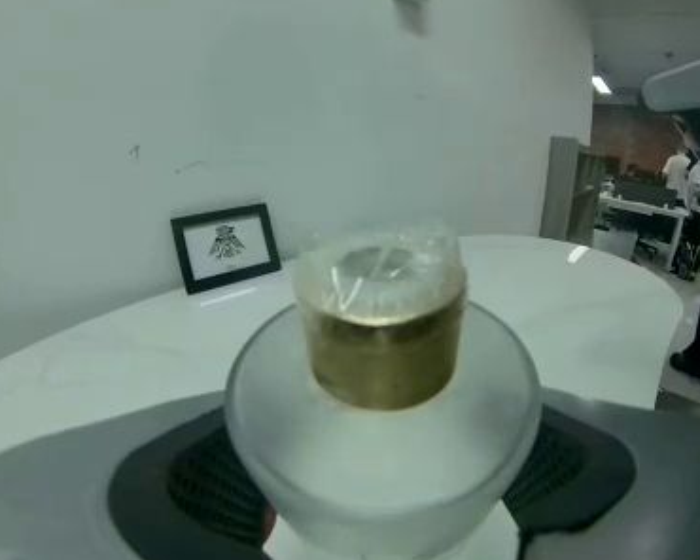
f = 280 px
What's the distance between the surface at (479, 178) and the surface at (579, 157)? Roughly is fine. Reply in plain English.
Best guess: 87 cm.
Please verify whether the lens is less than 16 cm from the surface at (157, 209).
No
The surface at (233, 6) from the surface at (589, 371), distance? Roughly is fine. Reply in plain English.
Roughly 67 cm in a straight line.
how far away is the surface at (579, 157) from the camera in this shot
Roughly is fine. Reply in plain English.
It's about 111 cm away.
